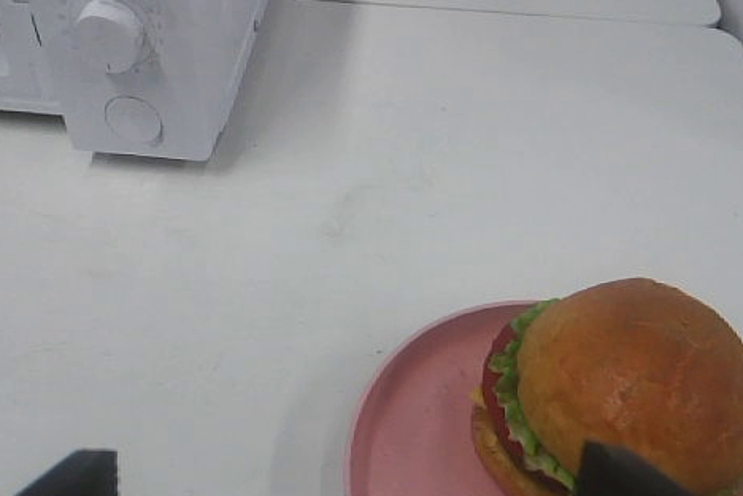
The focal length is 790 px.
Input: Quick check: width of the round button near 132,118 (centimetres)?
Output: About 3.5 centimetres.
